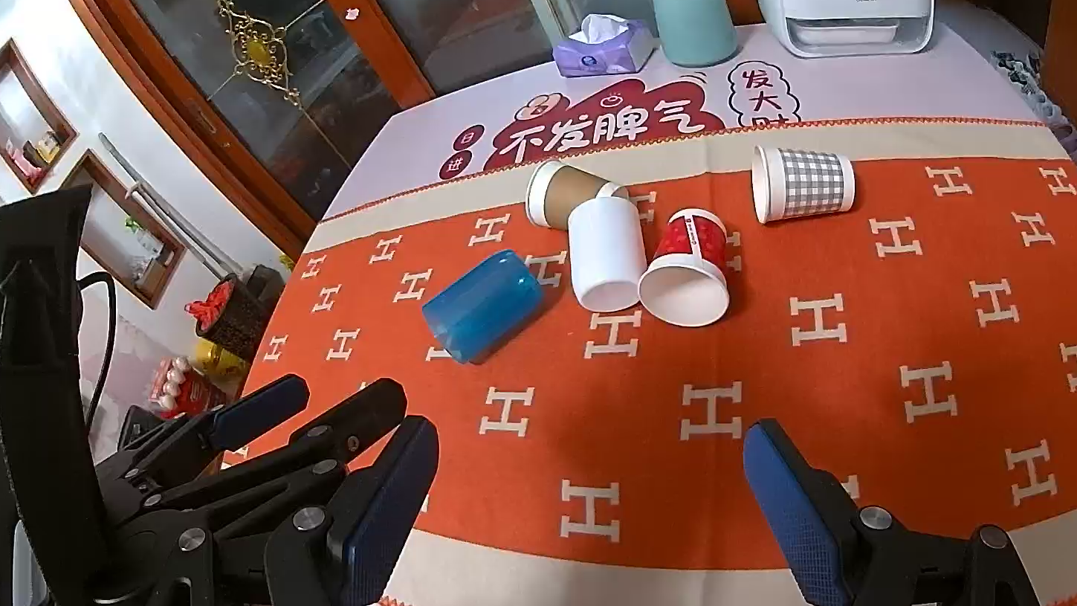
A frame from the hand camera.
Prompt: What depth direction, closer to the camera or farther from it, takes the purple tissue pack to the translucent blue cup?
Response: closer

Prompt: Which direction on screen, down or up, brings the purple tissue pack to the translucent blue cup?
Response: down

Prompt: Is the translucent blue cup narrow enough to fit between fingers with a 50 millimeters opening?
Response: no

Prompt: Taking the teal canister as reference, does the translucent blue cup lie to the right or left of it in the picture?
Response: left

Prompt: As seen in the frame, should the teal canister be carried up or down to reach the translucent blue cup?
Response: down

